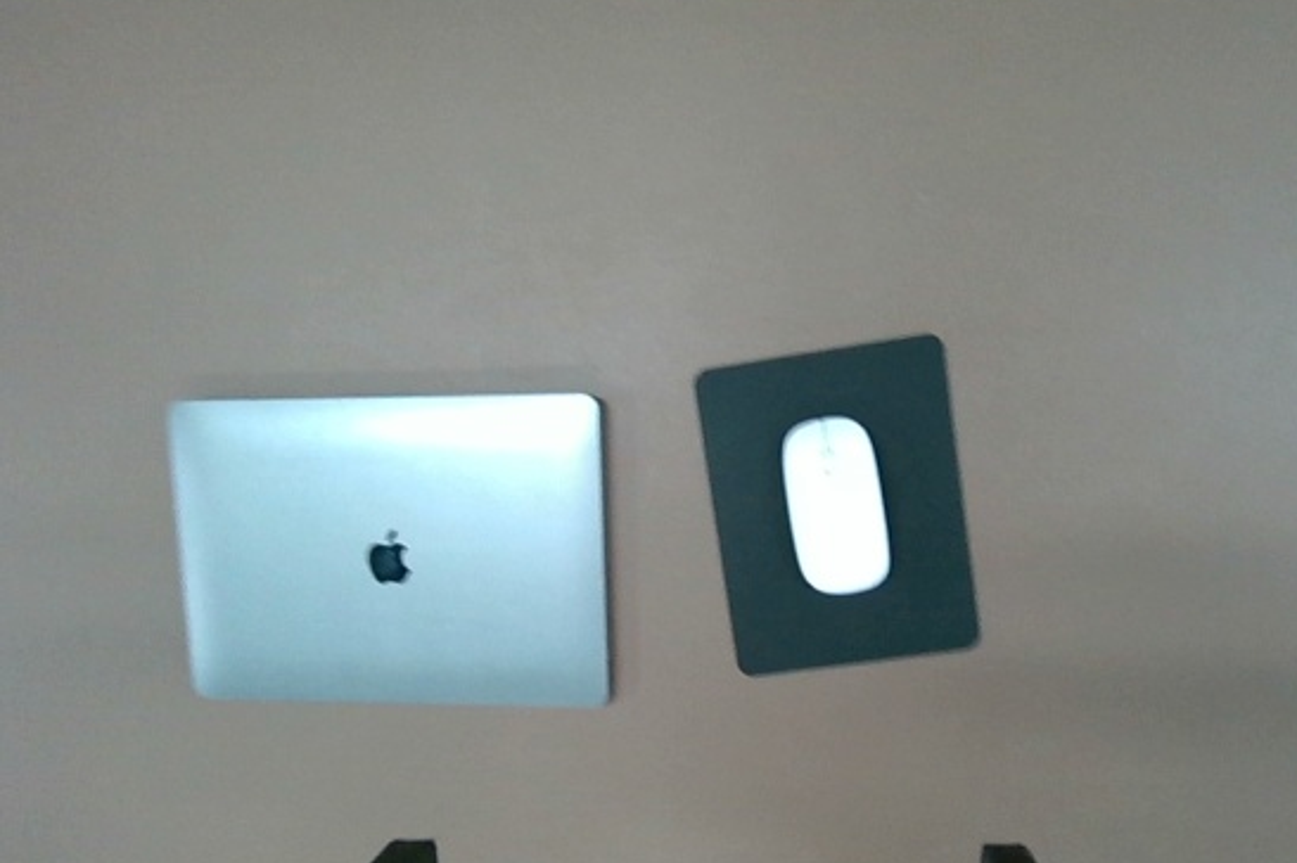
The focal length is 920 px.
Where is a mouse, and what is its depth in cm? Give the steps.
Position in the image: (838, 508)
Edge pixels: (822, 417), (849, 593)
Size in the image = sqrt((849 - 822)^2 + (593 - 417)^2) = 178 px
Actual size ≈ 11.4 cm
Distance = focal length * actual size / size in the image = 920 * 11.4 / 178 = 58.9 cm
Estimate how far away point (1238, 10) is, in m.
0.55
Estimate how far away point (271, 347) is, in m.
0.62
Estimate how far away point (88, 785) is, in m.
0.67
